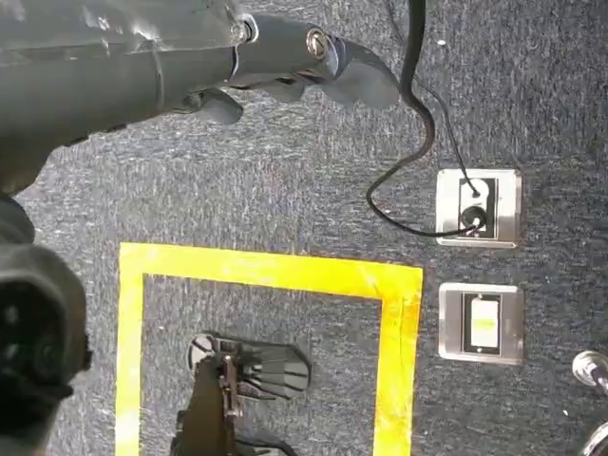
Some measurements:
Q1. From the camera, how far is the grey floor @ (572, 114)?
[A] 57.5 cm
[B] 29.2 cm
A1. [A]

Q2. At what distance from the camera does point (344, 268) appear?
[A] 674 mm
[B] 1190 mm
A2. [A]

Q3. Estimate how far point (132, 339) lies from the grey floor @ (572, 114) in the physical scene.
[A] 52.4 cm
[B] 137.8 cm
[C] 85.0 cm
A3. [C]

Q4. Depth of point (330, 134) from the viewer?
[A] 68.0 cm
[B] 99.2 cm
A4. [A]

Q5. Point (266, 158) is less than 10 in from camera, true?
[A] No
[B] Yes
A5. [A]

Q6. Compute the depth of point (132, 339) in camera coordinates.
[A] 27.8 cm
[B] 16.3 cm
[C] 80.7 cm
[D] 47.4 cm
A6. [C]

